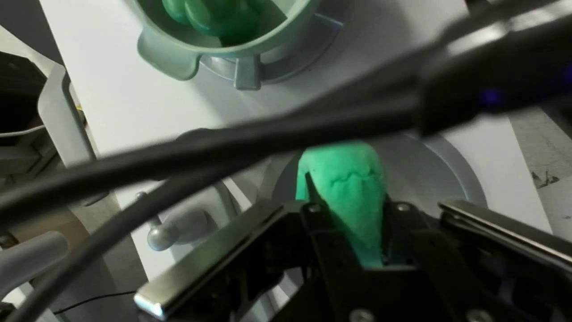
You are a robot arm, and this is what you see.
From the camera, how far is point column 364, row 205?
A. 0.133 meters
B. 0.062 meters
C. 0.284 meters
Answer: A. 0.133 meters
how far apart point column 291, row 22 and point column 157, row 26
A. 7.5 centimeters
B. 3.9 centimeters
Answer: A. 7.5 centimeters
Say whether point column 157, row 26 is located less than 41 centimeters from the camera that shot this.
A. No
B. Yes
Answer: B. Yes
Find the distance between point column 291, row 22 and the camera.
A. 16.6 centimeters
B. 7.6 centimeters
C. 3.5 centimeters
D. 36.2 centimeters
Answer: A. 16.6 centimeters
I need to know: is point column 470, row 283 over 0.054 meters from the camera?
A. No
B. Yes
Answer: B. Yes
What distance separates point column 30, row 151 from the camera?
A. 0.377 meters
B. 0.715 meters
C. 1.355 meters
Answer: C. 1.355 meters
